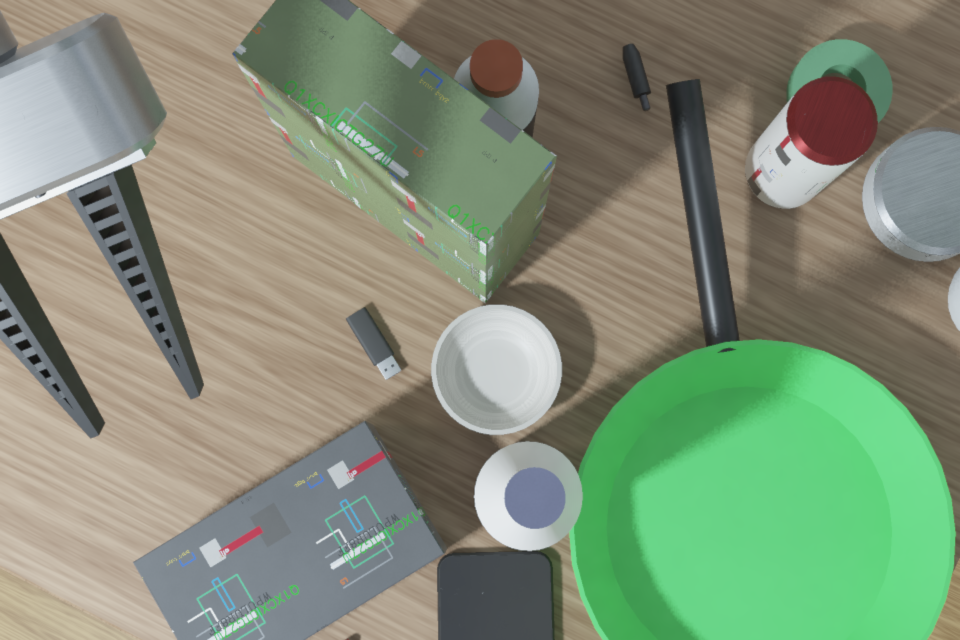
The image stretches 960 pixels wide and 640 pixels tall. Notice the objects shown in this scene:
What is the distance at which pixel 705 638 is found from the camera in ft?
2.875

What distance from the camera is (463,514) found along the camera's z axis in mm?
890

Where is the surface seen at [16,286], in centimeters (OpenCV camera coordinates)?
(-20.1, -1.5, 58.8)

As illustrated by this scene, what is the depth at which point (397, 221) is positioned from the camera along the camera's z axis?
839 mm

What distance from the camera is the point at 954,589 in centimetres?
156.8

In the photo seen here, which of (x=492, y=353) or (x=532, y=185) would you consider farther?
(x=492, y=353)

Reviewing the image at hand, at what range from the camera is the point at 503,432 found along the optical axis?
0.871m

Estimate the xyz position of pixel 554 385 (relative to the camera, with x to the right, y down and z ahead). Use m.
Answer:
(0.048, 0.042, 0.876)

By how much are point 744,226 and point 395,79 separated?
1.037 feet

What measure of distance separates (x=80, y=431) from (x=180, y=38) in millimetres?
274

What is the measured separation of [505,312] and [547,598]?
7.35 inches

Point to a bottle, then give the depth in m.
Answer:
(528,496), 0.662 m

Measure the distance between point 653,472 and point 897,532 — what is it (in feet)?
0.531

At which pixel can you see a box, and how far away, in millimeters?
(399,137), 691 millimeters

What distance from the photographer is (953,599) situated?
1.567m

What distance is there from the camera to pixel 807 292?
0.907 meters

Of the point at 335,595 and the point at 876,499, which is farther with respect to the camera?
the point at 876,499

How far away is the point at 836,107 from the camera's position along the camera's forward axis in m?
0.784

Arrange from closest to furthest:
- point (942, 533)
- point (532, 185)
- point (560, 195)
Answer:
point (532, 185), point (942, 533), point (560, 195)
